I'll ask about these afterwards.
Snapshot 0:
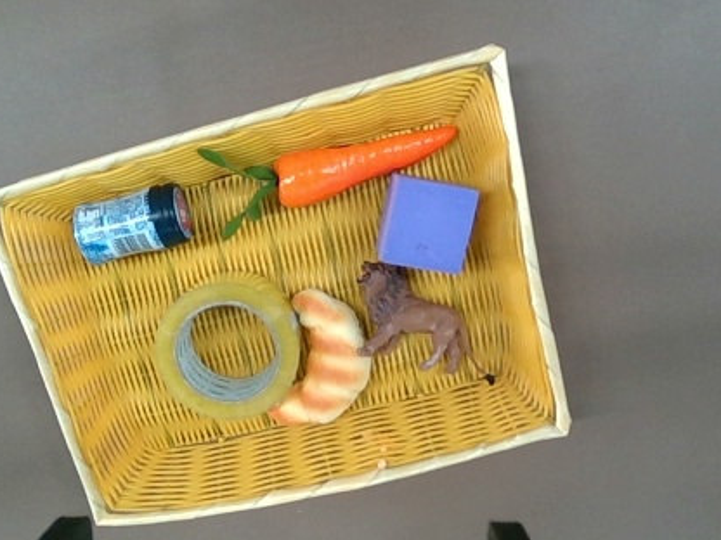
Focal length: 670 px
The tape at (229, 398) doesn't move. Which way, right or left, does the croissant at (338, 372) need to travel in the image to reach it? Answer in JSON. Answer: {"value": "left"}
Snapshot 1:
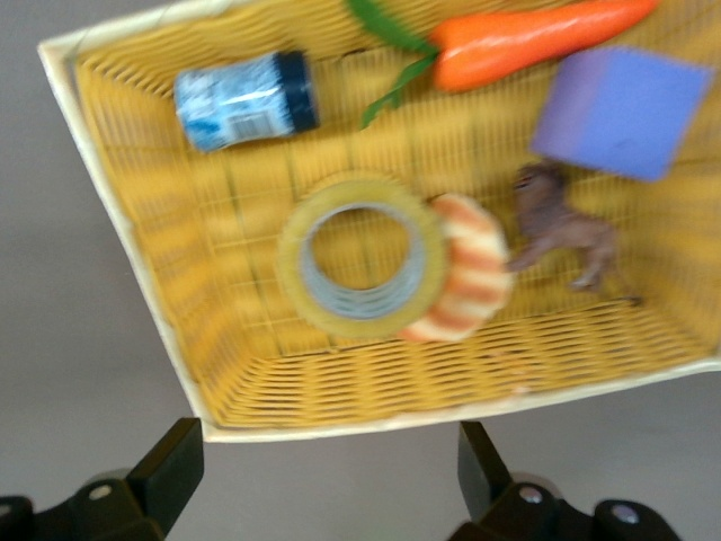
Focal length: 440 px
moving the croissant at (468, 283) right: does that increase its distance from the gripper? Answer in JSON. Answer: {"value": true}
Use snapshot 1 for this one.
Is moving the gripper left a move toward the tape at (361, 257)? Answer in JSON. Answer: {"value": false}
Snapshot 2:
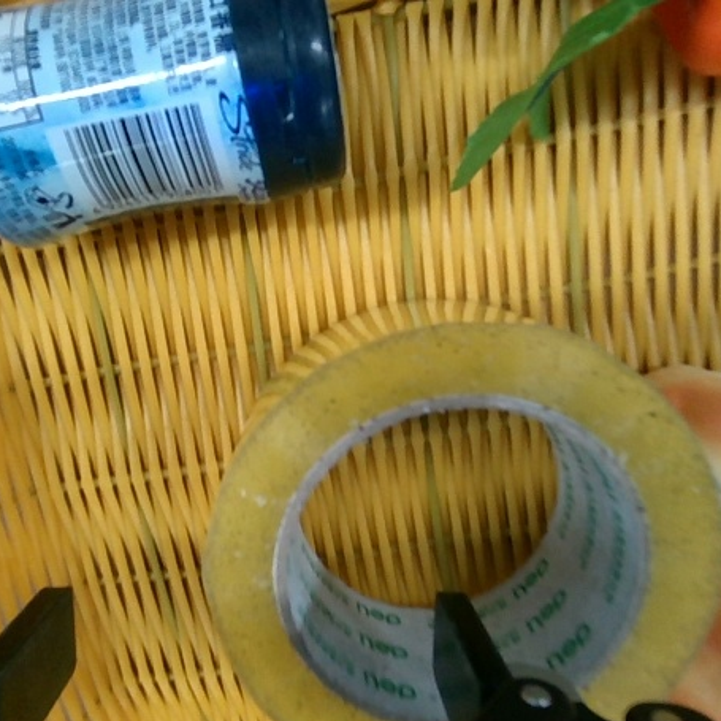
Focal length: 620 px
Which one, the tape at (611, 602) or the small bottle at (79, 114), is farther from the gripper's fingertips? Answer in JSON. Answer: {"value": "small bottle"}
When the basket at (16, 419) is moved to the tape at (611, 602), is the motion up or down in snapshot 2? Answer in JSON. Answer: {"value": "down"}
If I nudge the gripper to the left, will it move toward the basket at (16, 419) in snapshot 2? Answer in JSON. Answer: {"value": true}
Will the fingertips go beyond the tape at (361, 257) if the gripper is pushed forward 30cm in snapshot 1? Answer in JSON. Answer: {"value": true}
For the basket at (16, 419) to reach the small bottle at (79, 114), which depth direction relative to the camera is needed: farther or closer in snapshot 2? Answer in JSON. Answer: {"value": "closer"}
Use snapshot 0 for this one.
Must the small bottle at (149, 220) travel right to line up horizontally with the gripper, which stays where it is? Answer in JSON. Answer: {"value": true}
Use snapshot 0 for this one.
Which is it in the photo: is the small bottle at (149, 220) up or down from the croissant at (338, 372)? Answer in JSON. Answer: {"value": "up"}
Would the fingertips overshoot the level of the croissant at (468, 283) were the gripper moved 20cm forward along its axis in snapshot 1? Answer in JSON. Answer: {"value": true}
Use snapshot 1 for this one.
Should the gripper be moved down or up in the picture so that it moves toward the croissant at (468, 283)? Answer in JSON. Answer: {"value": "up"}
